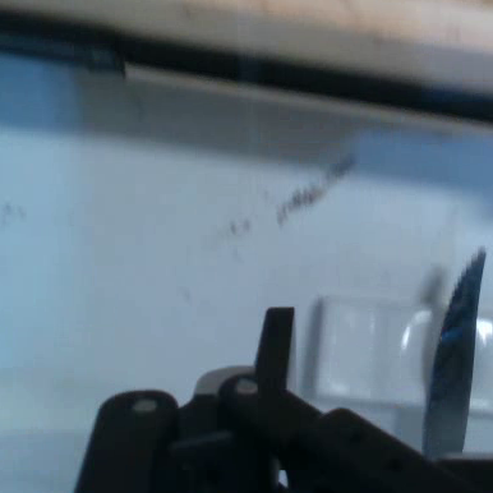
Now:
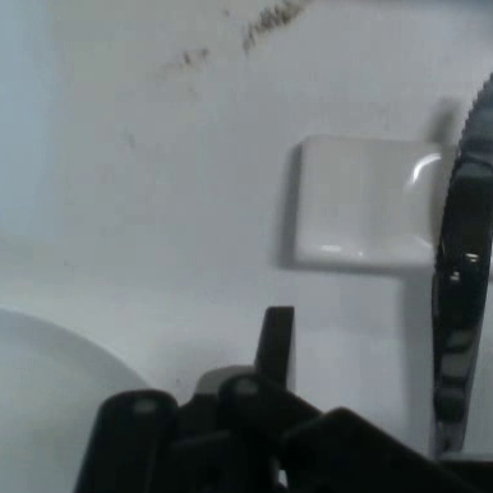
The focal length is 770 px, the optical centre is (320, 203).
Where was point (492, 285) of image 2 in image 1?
[471, 420]
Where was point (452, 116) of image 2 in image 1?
[441, 281]
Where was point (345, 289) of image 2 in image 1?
hidden
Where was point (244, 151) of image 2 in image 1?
[276, 303]
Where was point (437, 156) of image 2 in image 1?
[429, 313]
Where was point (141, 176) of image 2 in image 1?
[193, 322]
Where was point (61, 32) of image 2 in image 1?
[137, 205]
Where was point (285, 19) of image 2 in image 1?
[311, 200]
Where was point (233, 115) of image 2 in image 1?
[268, 274]
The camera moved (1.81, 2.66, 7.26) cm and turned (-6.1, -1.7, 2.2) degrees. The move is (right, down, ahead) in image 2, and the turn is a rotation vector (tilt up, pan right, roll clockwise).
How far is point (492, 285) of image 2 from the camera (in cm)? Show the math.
Same point in image 1: (471, 420)
Lens distortion: small
With the camera's turn undone = (471, 420) rotated by (6.1, 1.7, -2.2) degrees = (498, 329)
Parallax in y = 329 - 285 = 44 px
Pixels from centre = 329 - 203 = 126 px
Depth = (focal length · move down - pixels from centre · move ahead) / parallax = (770 · 2.66 - 126 · 7.26) / 44 = (2048.2 - 914.76) / 44 = 1133.44 / 44 = 25.8 cm
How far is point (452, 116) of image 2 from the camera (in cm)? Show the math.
Same point in image 1: (441, 281)
Lens distortion: small
With the camera's turn undone = (441, 281) rotated by (6.1, 1.7, -2.2) degrees = (465, 194)
Parallax in y = 194 - 116 = 78 px
Pixels from centre = 194 - 203 = -9 px
Depth = (focal length · move down - pixels from centre · move ahead) / parallax = (770 · 2.66 - (-9) · 7.26) / 78 = (2048.2 - (-65.34)) / 78 = 2113.54 / 78 = 27.1 cm
